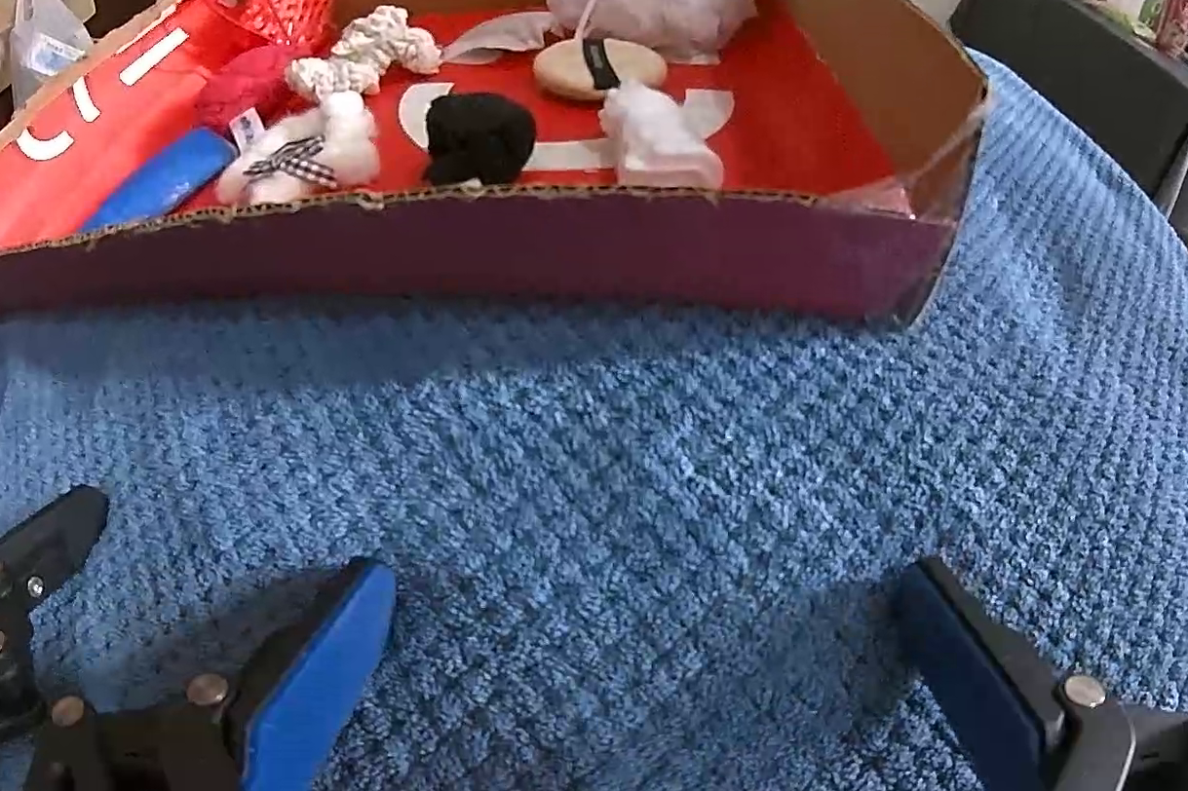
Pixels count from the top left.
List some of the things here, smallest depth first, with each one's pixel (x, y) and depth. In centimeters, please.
- black scrunchie: [489, 138]; 14.6 cm
- white cloth: [657, 143]; 15.7 cm
- blue cylindrical object: [168, 179]; 16.0 cm
- round beige powder puff: [561, 69]; 20.2 cm

